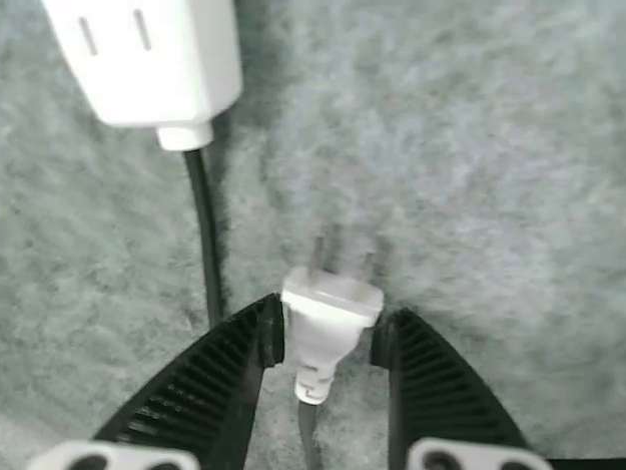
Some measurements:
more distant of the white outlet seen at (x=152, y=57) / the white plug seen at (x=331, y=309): The white plug.
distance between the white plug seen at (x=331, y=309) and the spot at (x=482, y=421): 0.042m.
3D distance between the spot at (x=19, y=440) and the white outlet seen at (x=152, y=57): 0.209m.
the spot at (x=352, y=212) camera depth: 0.104m.
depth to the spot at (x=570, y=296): 0.098m.
